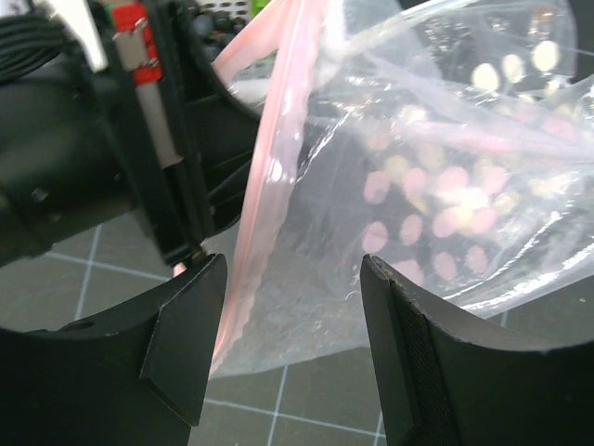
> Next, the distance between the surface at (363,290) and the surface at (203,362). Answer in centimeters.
Estimated: 7.1 cm.
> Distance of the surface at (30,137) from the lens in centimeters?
The camera is 10.3 cm from the surface at (30,137).
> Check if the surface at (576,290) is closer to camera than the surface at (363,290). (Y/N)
N
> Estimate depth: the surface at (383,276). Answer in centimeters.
12.2 cm.
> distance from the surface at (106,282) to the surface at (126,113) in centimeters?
Somewhere around 30.5 cm.
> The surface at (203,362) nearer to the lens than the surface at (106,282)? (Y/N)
Y
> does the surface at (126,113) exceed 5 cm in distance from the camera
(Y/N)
Y
